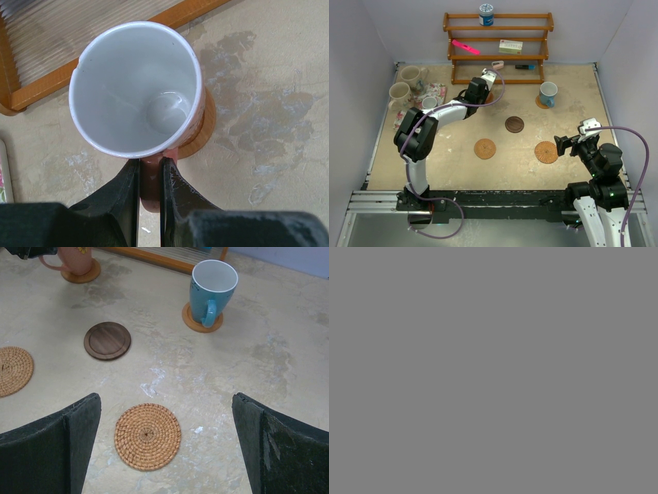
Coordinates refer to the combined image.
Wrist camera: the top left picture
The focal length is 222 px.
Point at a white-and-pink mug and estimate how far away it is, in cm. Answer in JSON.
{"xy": [136, 90], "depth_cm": 16.3}
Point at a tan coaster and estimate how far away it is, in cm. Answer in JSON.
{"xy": [202, 131], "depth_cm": 21.6}
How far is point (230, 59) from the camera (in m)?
0.225
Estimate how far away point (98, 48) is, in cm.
12.5
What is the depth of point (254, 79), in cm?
21.7
